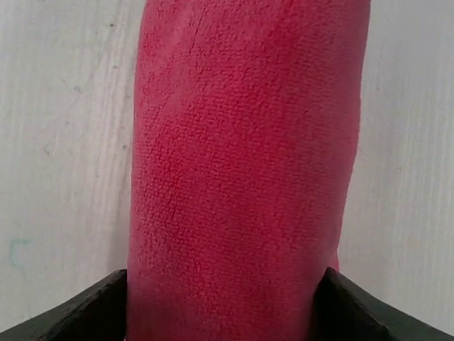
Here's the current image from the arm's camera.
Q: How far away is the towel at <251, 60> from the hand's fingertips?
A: 0.076 m
